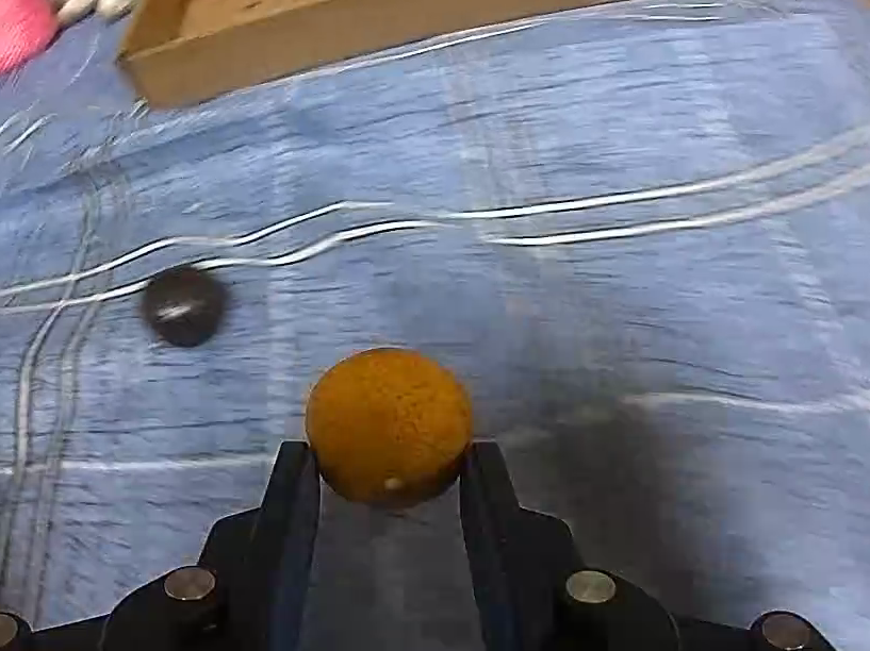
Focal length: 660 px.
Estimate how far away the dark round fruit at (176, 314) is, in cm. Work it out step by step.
True size ≈ 2.5 cm
Edge pixels: (158, 339), (207, 272)
Apparent size = √((207 - 158)² + (339 - 272)²) = 83 px
Distance from the camera = focal length · true size / apparent size = 660 · 2.5 / 83 = 19.9 cm
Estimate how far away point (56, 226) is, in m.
0.25
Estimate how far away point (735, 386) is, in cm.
14.0
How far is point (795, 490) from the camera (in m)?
0.12
